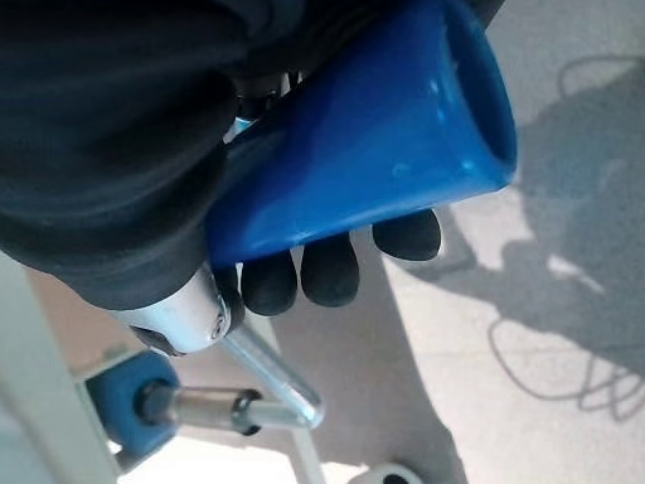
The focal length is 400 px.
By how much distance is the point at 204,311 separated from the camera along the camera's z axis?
3.79 inches

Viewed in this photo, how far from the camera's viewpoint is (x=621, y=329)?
0.466 meters

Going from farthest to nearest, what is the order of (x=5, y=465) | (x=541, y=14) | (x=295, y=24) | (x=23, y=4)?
1. (x=541, y=14)
2. (x=5, y=465)
3. (x=295, y=24)
4. (x=23, y=4)

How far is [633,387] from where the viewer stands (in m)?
0.472

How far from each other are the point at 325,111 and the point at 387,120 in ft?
0.047

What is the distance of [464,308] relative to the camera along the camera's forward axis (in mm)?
515

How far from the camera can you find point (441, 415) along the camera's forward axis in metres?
0.569

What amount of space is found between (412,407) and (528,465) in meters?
0.156

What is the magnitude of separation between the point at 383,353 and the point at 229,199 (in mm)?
531

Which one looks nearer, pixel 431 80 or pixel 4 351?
pixel 431 80

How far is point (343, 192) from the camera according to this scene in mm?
86

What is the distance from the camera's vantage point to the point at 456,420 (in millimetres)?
562

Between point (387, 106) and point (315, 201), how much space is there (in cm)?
2.4

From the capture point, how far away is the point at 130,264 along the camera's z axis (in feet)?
0.215

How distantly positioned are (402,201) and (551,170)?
0.427 m

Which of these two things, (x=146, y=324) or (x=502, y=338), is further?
(x=502, y=338)

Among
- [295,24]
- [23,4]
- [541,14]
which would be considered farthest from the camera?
[541,14]

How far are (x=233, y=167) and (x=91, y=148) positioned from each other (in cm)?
4.7

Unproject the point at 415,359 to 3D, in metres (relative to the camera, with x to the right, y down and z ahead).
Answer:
(0.129, 0.167, 0.566)

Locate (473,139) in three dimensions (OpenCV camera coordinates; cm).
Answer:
(2.5, -1.7, 7.3)

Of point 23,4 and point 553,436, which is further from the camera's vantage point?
point 553,436

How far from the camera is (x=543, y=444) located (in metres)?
0.522

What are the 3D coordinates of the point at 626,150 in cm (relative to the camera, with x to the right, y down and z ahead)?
(28.7, -8.5, 42.5)
